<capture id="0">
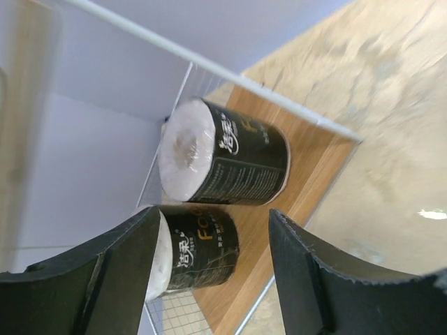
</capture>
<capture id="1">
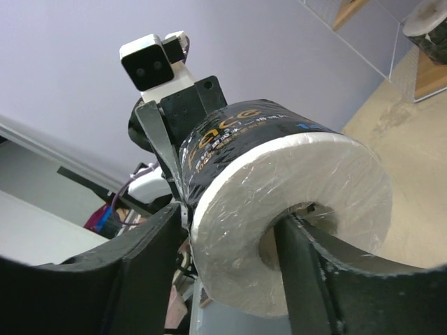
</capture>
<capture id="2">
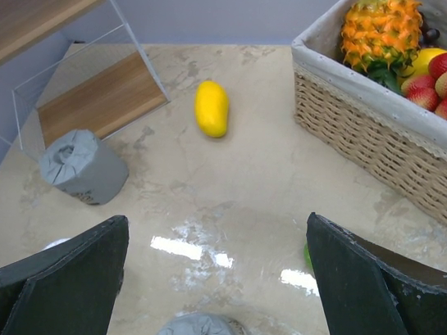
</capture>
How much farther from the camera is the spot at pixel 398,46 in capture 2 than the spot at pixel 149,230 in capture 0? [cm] 29.2
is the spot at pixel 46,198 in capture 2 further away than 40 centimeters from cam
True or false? true
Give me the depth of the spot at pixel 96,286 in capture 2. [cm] 10.9
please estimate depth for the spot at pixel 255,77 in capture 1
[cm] 72.4
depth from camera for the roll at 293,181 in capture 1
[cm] 11.4
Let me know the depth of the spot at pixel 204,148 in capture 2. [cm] 61.7
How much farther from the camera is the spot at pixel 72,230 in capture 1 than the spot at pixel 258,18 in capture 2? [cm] 243.6
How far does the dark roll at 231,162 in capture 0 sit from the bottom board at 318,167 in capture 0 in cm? 9.1
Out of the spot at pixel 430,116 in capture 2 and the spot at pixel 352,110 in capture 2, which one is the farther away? spot at pixel 352,110 in capture 2
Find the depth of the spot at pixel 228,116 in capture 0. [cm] 24.0
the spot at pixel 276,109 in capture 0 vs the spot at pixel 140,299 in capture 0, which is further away spot at pixel 276,109 in capture 0
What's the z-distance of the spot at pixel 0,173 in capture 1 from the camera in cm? 320.3
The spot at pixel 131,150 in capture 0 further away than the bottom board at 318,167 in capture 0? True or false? true
